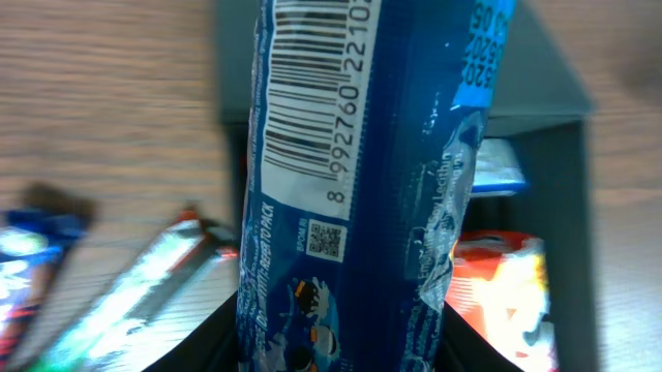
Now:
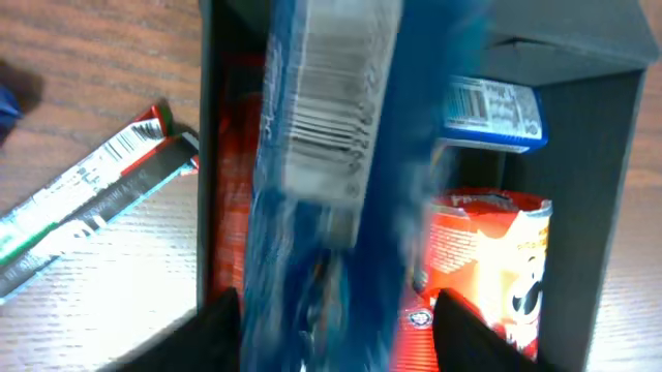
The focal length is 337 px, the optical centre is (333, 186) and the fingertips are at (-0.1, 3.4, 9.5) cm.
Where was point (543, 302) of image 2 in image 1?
[555, 332]
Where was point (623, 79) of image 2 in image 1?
[568, 130]
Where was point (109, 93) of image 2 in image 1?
[151, 204]
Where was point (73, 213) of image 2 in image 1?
[128, 311]
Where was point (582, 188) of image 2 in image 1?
[564, 221]
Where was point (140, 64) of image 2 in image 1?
[173, 176]
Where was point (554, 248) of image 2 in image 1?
[554, 277]
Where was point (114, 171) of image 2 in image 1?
[160, 269]
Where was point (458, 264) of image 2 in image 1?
[466, 307]
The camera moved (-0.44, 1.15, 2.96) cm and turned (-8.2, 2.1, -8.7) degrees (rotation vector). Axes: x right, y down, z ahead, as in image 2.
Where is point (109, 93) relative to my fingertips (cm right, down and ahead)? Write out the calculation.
Same point in image 1: (151, 204)
Lens distortion: small
With the camera's turn undone = (151, 204) rotated by (8.2, -2.1, 8.7) degrees = (136, 126)
Parallax in y = 126 − 93 = 33 px
Pixels from centre = 126 − 186 = -60 px
Depth = (focal length × move down − pixels from centre × move ahead) ÷ parallax = (337 × 1.15 − (-60) × 2.96) ÷ 33 = (387.55 − (-177.6)) ÷ 33 = 565.15 ÷ 33 = 17.1 cm
Right of the camera ≈ -11.5 cm
Down from the camera ≈ -4.8 cm
From the fingertips = (right, down, depth) − fingertips = (-11.5, -4.8, 17.1) − (-0.1, 3.4, 9.5) = (-11.4, -8.2, 7.6) cm
Between the fingers? no
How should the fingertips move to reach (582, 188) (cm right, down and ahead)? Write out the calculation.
Same point in image 1: (564, 221)
Lens distortion: small
With the camera's turn undone = (564, 221) rotated by (8.2, -2.1, 8.7) degrees = (540, 205)
Parallax in x = 540 − 582 = -42 px
Pixels from centre = 540 − 333 = 207 px
Depth = (focal length × move right − pixels from centre × move ahead) ÷ parallax = (337 × (-0.44) − 207 × 2.96) ÷ (-42) = (-148.28 − 612.72) ÷ (-42) = -761 ÷ (-42) = 18.1 cm
Right of the camera ≈ 13.6 cm
Down from the camera ≈ 0.1 cm
From the fingertips = (right, down, depth) − fingertips = (13.6, 0.1, 18.1) − (-0.1, 3.4, 9.5) = (13.7, -3.3, 8.6) cm
Between the fingers? no
